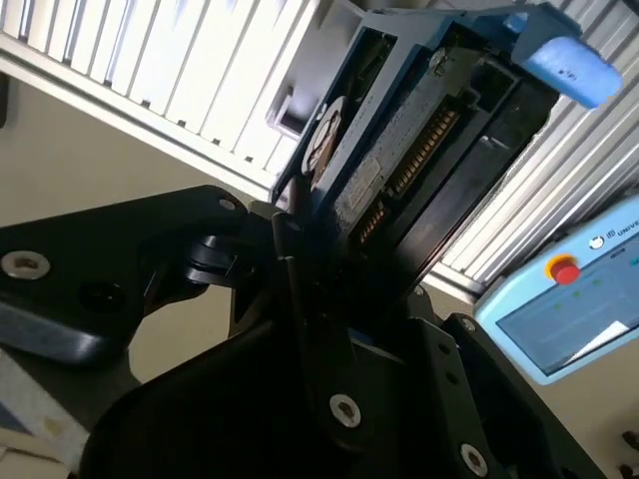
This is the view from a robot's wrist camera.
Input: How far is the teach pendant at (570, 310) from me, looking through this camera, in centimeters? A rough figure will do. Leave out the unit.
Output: 53
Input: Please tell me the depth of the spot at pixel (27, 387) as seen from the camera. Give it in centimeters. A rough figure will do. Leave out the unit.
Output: 6
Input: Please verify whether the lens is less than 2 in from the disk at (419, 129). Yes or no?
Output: No.
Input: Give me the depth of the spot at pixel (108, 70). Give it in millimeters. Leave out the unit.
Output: 397
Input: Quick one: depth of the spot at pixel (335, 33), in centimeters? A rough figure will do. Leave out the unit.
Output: 38
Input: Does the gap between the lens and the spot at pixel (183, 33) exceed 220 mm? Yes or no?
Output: Yes.
